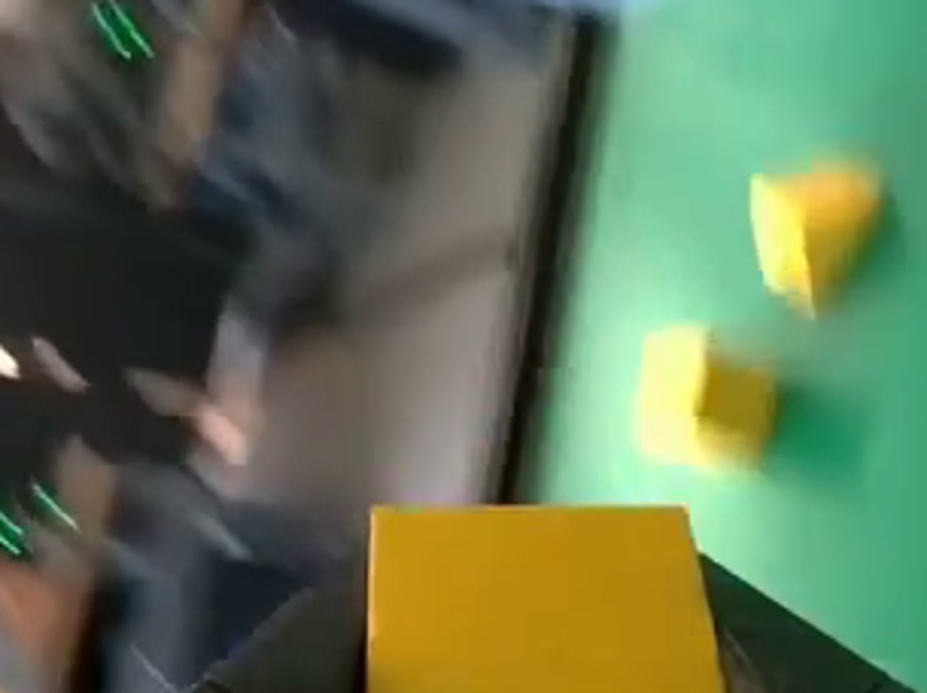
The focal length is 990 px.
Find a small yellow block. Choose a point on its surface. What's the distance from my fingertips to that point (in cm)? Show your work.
Where the fingertips would meet: pixel (520, 610), depth: about 11.0 cm
Small yellow block: pixel (709, 399), depth: about 29.4 cm
Ahead = object depth - fingertip depth = 29.4 - 11.0 = 18.4 cm
Right of the fingertips: about 7.4 cm
Down from the fingertips: about -3.1 cm
Distance = sqrt(ahead^2 + right^2 + down^2) = sqrt(18.4^2 + 7.4^2 + (-3.1)^2) = 20.1 cm
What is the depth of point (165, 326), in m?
3.66
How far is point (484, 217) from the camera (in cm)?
292.0
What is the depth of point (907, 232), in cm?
27.5
